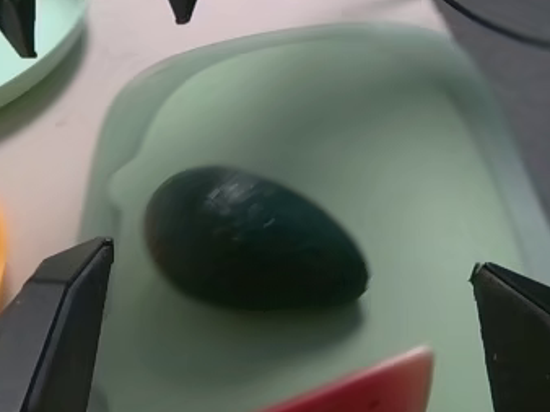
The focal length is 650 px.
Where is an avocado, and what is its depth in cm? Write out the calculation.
Position in the image: (231, 236)
Edge pixels: (145, 220), (365, 264)
Size in pixels = √((365 - 145)² + (264 - 220)²) = 224 px
True size ≈ 8.9 cm
Depth = focal length · true size / size in pixels = 650 · 8.9 / 224 = 25.8 cm
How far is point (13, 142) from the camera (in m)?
0.380
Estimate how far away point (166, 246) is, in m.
0.253
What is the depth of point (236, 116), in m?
0.357
